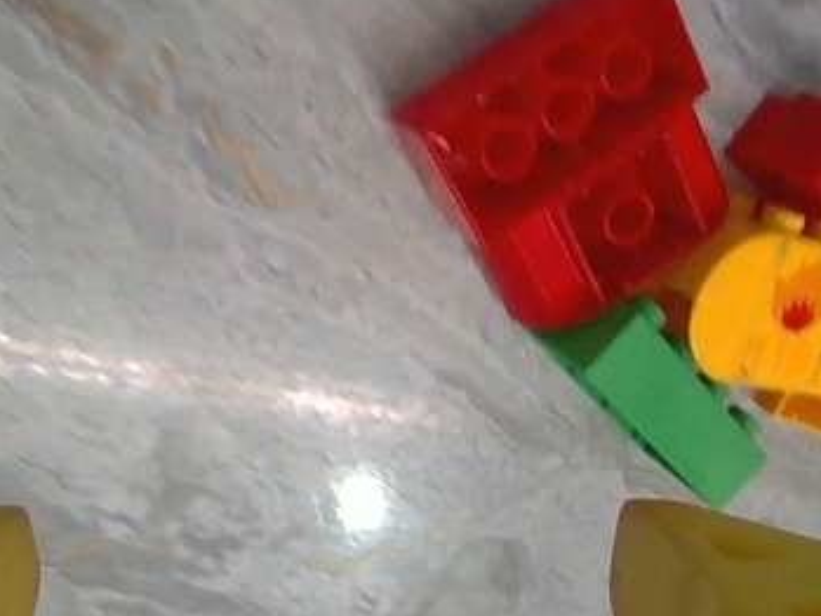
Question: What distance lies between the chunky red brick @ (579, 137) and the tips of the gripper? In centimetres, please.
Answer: 13.9 centimetres

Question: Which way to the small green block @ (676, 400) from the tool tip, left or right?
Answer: Right

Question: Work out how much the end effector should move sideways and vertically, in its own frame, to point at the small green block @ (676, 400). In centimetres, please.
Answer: Right by 8.5 centimetres, down by 6.4 centimetres

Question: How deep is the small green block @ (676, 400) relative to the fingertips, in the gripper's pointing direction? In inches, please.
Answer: 4.3 inches

